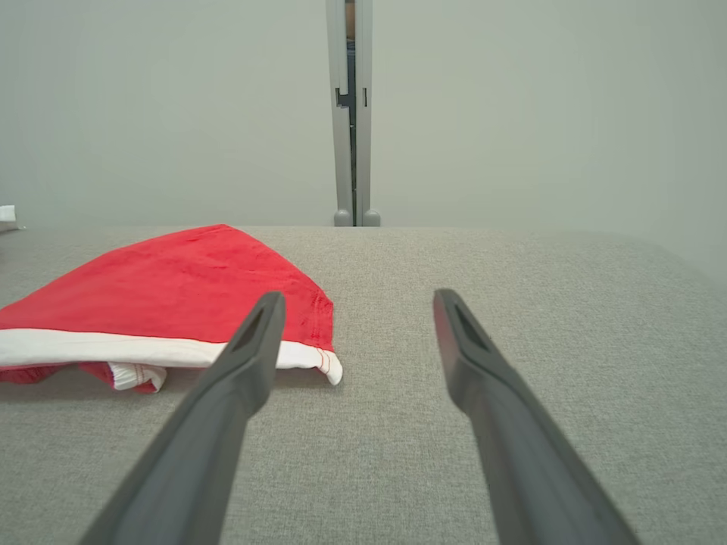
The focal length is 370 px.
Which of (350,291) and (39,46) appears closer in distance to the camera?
(350,291)

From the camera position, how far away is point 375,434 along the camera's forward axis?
0.247m

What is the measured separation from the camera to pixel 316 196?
0.875 metres

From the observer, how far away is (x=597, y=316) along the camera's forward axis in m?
0.351

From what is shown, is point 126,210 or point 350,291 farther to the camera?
point 126,210

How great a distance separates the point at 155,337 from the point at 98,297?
0.065m

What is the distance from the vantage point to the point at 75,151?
823 millimetres

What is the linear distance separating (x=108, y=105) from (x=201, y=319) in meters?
0.760

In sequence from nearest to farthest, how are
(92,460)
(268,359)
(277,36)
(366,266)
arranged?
(268,359), (92,460), (366,266), (277,36)

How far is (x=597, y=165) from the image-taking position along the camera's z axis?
2.624ft

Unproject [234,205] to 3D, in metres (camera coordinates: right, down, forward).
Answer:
(-0.312, -0.162, 0.891)

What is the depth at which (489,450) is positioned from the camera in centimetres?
7.2

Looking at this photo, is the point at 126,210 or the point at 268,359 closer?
the point at 268,359

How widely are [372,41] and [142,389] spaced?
704 millimetres

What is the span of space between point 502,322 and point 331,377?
0.168 metres

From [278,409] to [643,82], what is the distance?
0.869 meters

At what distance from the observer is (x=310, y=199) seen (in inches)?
34.62

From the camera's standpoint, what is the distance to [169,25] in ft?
2.264

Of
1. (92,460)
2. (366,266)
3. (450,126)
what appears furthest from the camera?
(450,126)

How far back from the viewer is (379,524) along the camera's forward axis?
0.206 m

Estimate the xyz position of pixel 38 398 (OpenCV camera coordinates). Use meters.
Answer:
(-0.244, 0.095, 0.262)

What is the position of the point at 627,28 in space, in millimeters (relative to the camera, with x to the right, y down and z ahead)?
(473, -437, 668)

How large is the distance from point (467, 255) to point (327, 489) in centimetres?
30.1
